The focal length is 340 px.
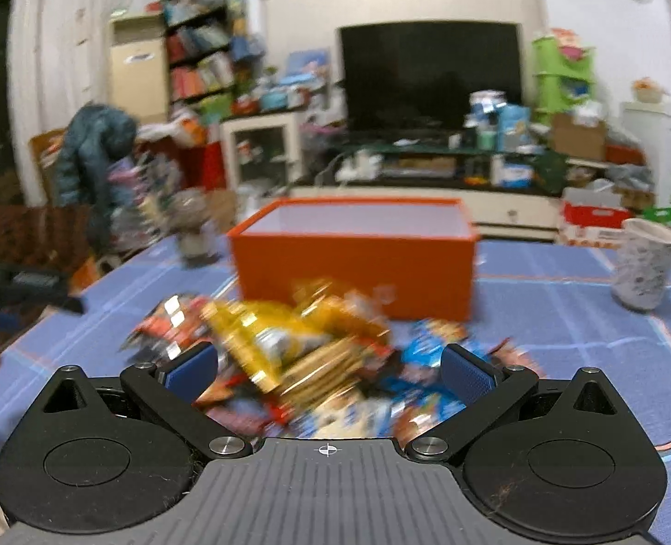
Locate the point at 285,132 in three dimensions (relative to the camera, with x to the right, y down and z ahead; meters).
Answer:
(-0.267, -0.754, 1.737)

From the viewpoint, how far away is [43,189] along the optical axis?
1.48 meters

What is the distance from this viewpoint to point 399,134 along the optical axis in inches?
68.86

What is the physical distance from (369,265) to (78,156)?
1463 mm

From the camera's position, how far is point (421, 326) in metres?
0.33

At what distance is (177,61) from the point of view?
1.93 meters

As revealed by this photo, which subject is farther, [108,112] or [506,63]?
[506,63]

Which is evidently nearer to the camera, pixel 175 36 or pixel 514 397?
pixel 514 397

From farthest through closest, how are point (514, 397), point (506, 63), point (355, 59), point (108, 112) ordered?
point (355, 59) → point (506, 63) → point (108, 112) → point (514, 397)

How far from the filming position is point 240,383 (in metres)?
0.28

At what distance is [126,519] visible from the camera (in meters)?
0.04

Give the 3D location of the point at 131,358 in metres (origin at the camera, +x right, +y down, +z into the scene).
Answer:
(-0.242, 0.103, 0.349)

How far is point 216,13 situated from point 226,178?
3.920ft

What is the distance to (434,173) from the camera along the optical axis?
1589mm

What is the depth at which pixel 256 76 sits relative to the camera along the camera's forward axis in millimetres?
2006

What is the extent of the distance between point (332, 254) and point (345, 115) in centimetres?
171.8

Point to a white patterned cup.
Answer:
[644,264]

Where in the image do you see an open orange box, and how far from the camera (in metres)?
[355, 257], 0.353 metres

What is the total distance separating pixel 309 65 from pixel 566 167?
5.506ft
